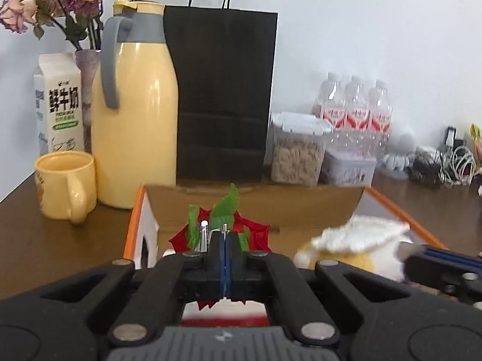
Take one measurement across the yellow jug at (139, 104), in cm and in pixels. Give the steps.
Real size ≈ 13.2 cm
Edges: (92, 103), (178, 105)
Apparent size = √((178 − 92)² + (105 − 103)²) = 86 px
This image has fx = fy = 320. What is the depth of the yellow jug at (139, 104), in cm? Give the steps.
Depth = focal length × real size ÷ apparent size = 320 × 13.2 ÷ 86 = 49.1 cm
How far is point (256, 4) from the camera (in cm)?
64.0
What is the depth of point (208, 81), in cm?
58.2
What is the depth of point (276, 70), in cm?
69.0
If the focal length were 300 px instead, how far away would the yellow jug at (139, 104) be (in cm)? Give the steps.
Depth = focal length × real size ÷ apparent size = 300 × 13.2 ÷ 86 = 46.0 cm
